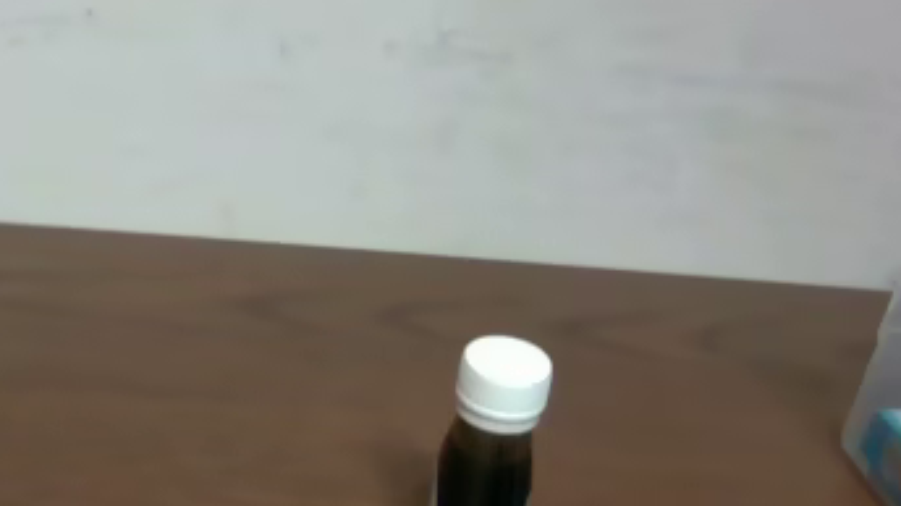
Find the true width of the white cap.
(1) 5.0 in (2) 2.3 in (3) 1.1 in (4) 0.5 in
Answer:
(3)
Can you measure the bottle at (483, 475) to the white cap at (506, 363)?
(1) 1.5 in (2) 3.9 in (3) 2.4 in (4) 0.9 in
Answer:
(1)
